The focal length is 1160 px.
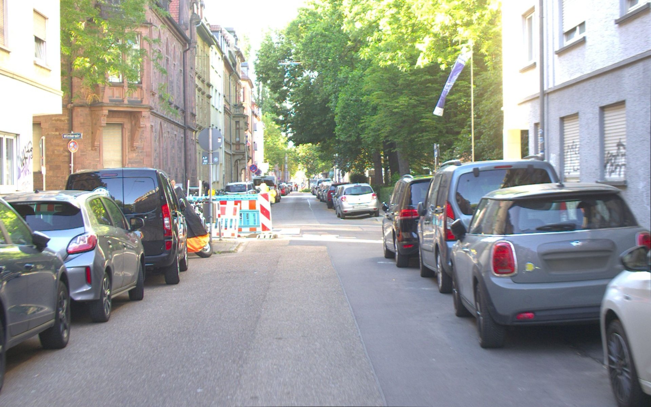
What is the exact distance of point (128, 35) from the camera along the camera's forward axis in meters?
42.1

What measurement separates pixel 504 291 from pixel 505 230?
0.58m

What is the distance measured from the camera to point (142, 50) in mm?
40043

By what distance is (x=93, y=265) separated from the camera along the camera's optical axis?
41.2 feet

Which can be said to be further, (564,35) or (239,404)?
(564,35)

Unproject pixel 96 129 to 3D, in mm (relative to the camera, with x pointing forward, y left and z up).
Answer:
(47243, 9231, 2828)

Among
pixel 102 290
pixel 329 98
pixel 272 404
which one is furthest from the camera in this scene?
pixel 329 98

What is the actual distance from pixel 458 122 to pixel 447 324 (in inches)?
1800

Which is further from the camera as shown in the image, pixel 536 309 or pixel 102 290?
pixel 102 290

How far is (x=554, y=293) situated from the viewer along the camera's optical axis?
32.9ft

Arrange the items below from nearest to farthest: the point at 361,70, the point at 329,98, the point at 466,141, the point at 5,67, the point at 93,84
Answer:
the point at 5,67 → the point at 93,84 → the point at 466,141 → the point at 361,70 → the point at 329,98

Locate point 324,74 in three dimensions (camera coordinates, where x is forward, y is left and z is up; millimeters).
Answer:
(77442, -103, 8282)

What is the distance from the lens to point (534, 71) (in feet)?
93.2

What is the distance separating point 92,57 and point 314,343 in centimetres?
3381

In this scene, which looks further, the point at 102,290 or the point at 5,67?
the point at 5,67

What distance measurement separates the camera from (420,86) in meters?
57.3

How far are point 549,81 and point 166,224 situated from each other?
41.3ft

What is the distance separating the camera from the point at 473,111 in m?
56.1

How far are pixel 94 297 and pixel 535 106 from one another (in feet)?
59.3

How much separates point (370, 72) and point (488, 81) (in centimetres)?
1109

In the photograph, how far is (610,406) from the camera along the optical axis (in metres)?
7.94

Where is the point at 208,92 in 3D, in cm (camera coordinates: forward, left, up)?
(7376, 729, 677)

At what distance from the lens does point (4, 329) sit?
8.59 m
